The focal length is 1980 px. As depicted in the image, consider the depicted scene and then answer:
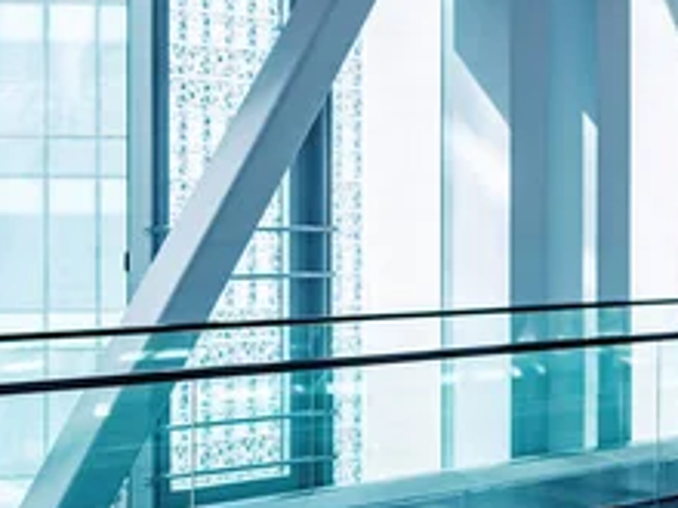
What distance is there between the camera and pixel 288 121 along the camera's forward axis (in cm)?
1321

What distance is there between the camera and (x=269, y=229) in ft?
48.8

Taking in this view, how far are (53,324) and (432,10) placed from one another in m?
5.38

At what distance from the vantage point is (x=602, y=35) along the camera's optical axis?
52.0 ft

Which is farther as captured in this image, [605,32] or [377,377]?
[605,32]

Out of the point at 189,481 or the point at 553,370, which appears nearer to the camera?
the point at 189,481

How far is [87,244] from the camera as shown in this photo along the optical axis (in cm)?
1394

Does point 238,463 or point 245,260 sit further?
point 245,260

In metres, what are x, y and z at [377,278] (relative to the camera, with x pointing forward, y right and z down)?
(16.61, 0.32, 0.21)

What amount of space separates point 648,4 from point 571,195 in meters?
7.84

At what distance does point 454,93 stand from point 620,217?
2.06m

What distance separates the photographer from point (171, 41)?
14.0 metres

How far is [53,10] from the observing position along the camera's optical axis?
44.3 ft

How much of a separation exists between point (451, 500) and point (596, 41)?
844 centimetres

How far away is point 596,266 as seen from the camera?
54.1ft

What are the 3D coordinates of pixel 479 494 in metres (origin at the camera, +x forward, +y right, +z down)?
(8.08, 0.56, 0.97)

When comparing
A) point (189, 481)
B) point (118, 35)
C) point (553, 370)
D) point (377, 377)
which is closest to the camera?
point (189, 481)

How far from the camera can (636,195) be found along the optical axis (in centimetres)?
2017

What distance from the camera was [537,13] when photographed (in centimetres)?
1495

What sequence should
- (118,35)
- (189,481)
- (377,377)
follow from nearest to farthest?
(189,481), (377,377), (118,35)

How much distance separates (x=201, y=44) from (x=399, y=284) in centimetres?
348

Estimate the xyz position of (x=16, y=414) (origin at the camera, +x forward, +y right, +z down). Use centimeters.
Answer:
(626, -103, 51)

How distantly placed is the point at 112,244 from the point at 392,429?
20.7ft
